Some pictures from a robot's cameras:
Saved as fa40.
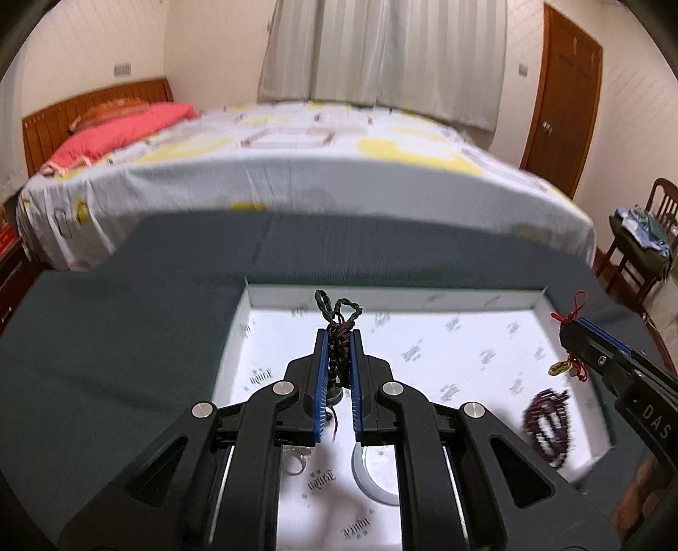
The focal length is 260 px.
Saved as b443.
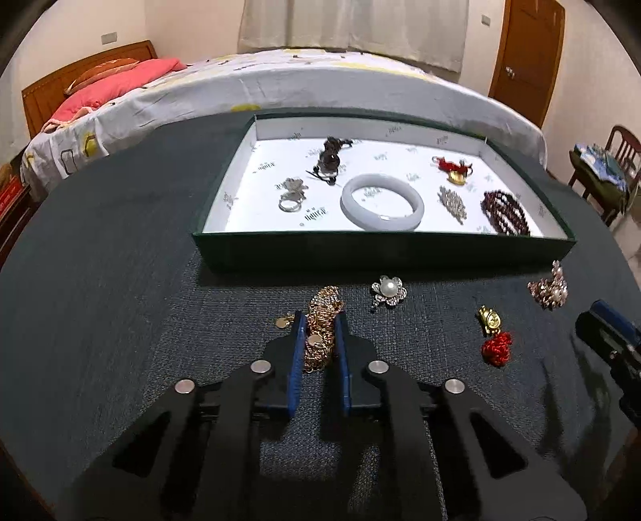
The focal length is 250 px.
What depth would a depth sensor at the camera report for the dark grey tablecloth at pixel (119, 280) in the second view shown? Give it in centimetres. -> 14.0
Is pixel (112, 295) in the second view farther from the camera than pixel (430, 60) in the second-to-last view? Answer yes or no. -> No.
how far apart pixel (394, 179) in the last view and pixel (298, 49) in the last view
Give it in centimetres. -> 168.5
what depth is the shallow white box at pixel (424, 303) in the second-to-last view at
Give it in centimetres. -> 24.0
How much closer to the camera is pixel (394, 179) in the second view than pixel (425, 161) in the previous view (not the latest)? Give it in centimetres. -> 22.6
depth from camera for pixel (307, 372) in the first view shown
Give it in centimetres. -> 8.7
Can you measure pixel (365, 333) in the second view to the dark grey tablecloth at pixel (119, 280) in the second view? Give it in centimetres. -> 17.7
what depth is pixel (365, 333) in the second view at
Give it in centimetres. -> 12.9
